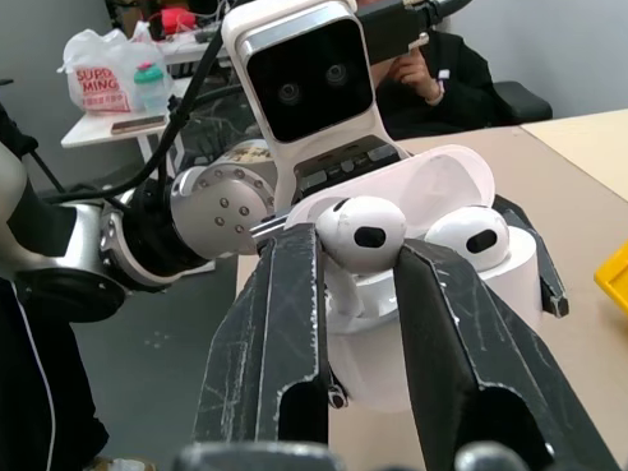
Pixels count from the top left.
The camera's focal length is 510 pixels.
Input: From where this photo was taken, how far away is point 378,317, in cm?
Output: 11.6 centimetres
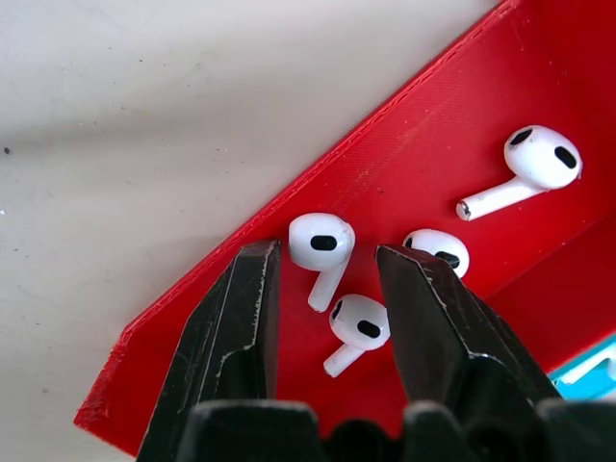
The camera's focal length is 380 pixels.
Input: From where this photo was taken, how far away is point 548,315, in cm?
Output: 10.4 centimetres
